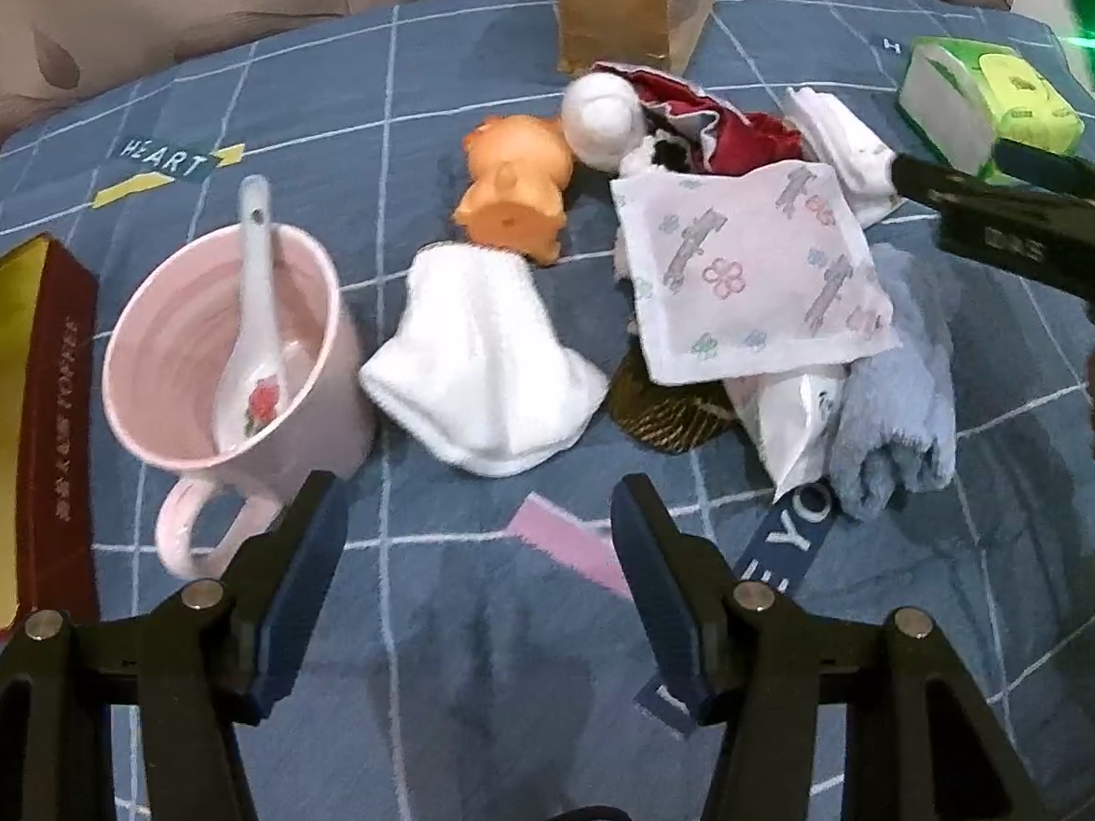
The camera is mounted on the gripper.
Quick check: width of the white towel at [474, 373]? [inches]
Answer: About 3.3 inches.
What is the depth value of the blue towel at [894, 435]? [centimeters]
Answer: About 14.3 centimeters.
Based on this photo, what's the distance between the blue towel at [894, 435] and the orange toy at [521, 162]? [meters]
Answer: About 0.191 meters.
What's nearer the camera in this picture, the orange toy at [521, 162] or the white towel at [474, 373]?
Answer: The white towel.
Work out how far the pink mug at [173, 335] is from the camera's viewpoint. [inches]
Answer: About 8.2 inches.
